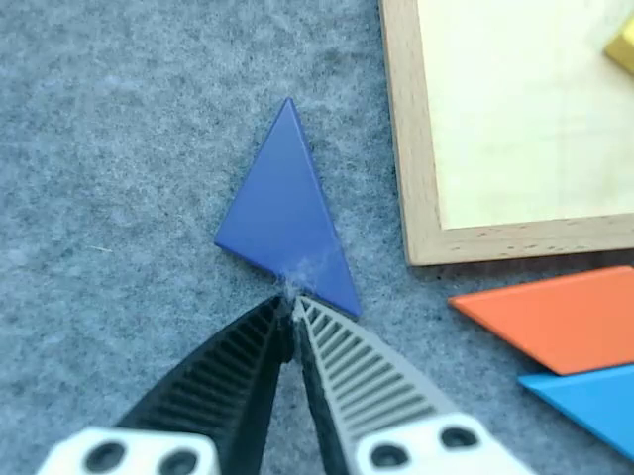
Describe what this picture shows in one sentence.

A gripper is over a dark blue triangle on a grey surface, with a wood-framed tray holding a yellow piece and orange and lighter blue pieces nearby.

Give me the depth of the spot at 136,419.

~0.080m

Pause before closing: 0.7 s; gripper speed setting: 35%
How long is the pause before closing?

0.7 s

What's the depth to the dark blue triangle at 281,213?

~0.122m

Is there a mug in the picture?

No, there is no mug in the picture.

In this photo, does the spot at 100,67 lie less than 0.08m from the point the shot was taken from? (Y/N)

N

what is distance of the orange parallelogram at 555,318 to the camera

~0.113m

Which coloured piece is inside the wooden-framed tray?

A yellow piece is in the tray.

